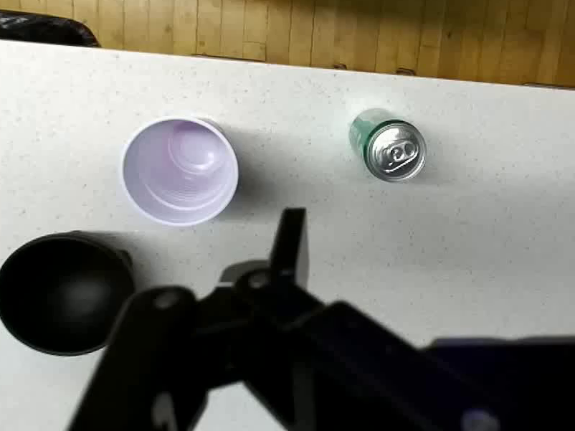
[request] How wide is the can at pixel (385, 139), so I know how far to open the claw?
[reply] 5.4cm.
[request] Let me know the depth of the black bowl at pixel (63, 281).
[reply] 50.6cm.
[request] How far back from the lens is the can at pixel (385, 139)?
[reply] 45.9cm.
